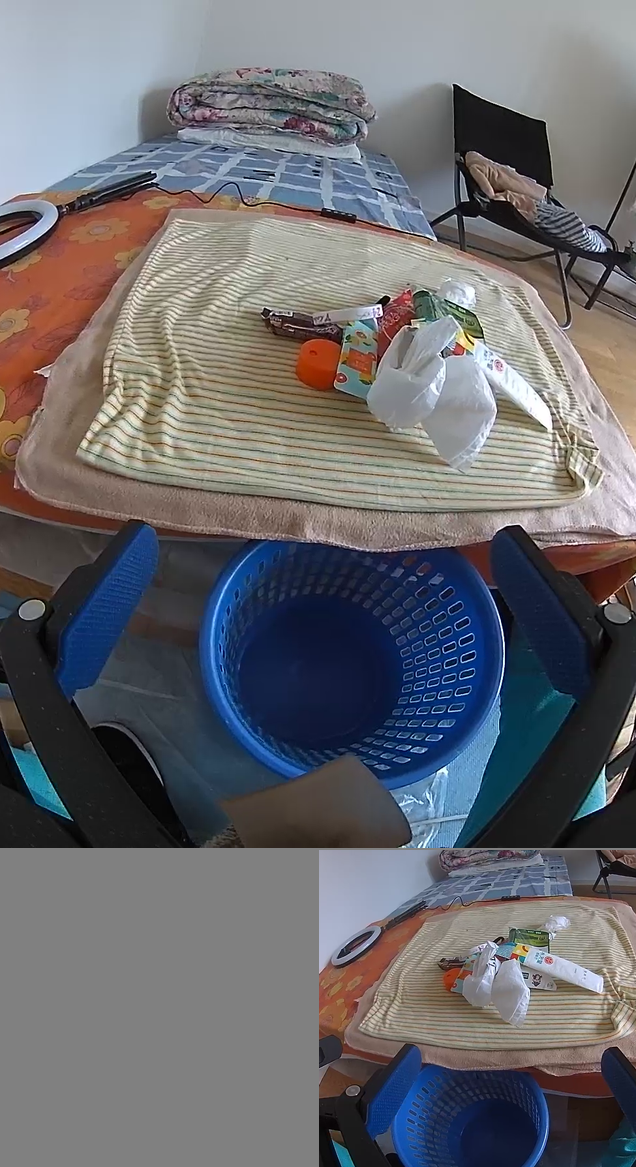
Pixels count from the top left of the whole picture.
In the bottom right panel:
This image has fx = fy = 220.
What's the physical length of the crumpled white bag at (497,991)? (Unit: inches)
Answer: 3.4 inches
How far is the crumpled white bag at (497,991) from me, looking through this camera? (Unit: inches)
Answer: 12.1 inches
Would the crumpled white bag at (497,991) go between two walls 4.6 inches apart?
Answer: yes
